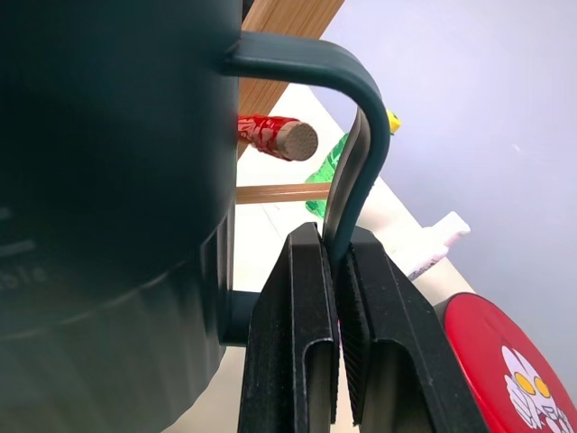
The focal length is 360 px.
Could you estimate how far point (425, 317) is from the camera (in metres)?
0.063

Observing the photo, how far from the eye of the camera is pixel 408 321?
6.2cm

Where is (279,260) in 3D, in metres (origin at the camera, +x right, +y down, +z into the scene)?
(-0.001, 0.009, 0.076)

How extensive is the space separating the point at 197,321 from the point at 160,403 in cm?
2.9

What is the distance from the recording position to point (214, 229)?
0.245 feet

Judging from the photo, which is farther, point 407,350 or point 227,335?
point 227,335

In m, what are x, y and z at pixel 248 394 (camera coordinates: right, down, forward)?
(-0.006, 0.028, 0.055)

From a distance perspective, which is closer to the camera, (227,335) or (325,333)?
(325,333)

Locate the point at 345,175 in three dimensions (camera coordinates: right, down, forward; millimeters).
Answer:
(13, -8, 72)

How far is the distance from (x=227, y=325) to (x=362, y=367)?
4.5 centimetres

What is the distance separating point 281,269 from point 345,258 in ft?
0.045

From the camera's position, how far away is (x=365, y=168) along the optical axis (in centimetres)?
6.5

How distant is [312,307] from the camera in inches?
2.46

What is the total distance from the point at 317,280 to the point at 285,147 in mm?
78

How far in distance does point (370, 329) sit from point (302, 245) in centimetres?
2.3

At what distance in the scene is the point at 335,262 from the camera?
7.7 cm

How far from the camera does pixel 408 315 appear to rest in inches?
2.47

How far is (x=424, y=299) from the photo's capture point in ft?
0.217

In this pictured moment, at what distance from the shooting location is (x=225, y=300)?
0.091m
